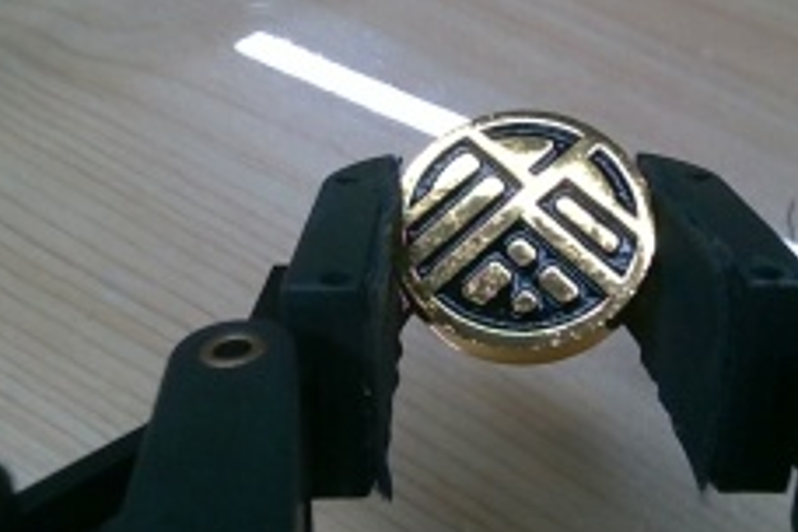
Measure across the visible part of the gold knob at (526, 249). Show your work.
Actual span ~ 3.1 cm
Opposite edges: (526, 113), (526, 362)
Span in pixels = 362 - 113 = 249 px
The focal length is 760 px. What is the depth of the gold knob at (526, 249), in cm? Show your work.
Distance from the camera = focal length * actual span / span in pixels = 760 * 3.1 / 249 = 9.5 cm
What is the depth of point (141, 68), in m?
0.177
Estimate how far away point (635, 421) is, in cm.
13.3
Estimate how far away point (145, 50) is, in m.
0.180
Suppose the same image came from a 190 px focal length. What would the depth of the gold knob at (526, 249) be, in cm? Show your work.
Distance from the camera = focal length * actual span / span in pixels = 190 * 3.1 / 249 = 2.4 cm
